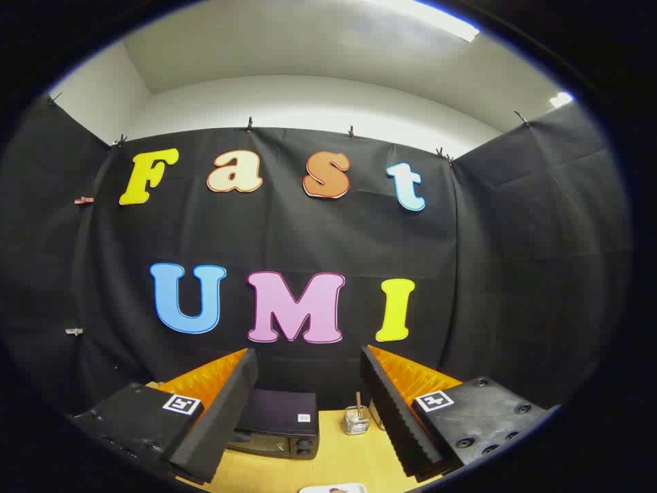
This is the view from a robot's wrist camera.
[request] From the camera's point of view, is pixel column 373, row 302 more than 1 meter away?
[reply] No.
[request] From the camera's point of view, is pixel column 153, row 273 more than 0.5 meters away?
[reply] Yes.
[request] From the camera's point of view, is pixel column 454, row 282 more than 0.6 meters away?
[reply] Yes.
[request] From the camera's point of view, is pixel column 428, row 208 more than 0.6 meters away?
[reply] Yes.
[request] From the camera's point of view, is pixel column 133, row 315 more than 0.3 meters away?
[reply] Yes.
[request] From the camera's point of view, is pixel column 417, row 126 more than 0.9 meters away?
[reply] Yes.
[request] Checking: how far is pixel column 428, row 208 from pixel column 373, row 302? Round it.
[reply] 0.62 meters.
[request] Estimate the distance from the camera to pixel column 491, row 244. Round it.
[reply] 0.93 meters.
